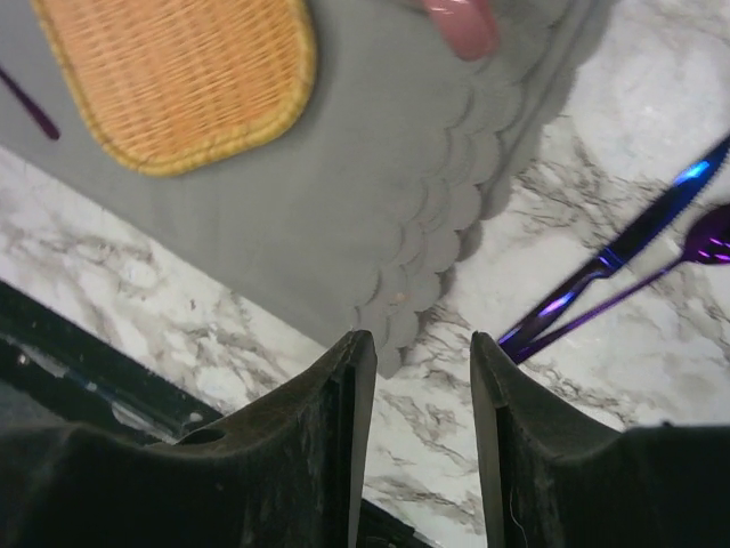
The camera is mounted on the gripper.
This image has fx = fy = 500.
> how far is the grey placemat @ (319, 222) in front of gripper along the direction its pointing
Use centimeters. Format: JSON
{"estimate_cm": 18.7}
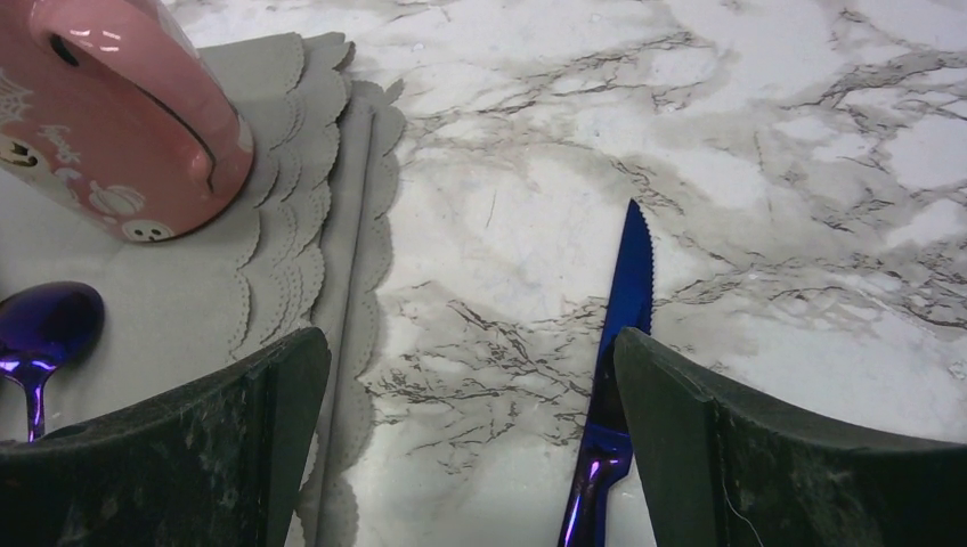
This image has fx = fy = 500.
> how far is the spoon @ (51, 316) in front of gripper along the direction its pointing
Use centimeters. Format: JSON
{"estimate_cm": 3.8}
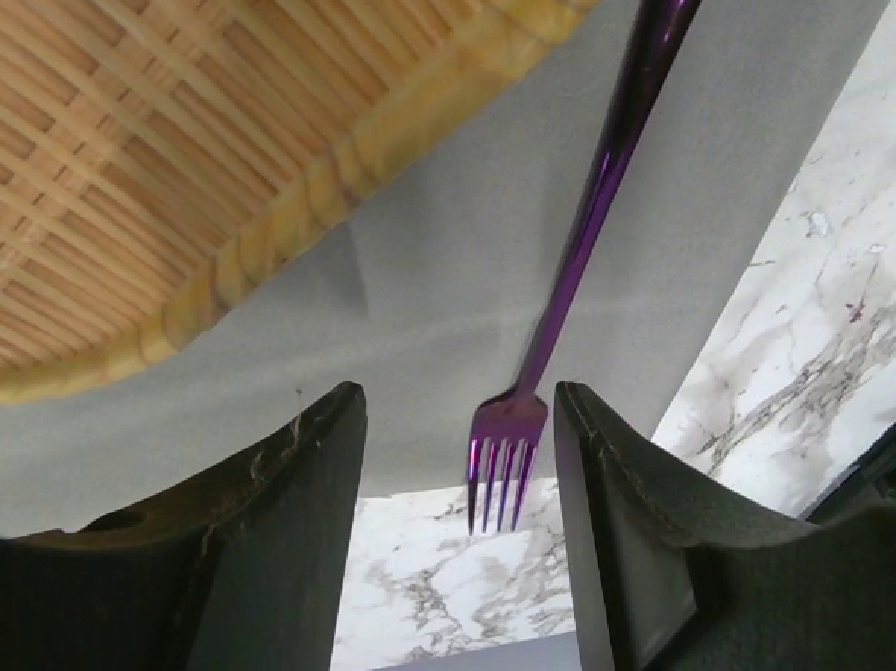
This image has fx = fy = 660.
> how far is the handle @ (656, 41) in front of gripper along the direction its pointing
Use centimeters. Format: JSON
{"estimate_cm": 3.3}
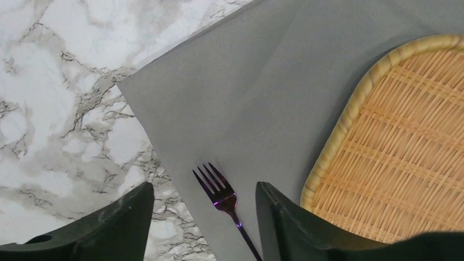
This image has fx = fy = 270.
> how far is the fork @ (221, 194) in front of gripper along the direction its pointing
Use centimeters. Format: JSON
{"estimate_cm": 5.8}
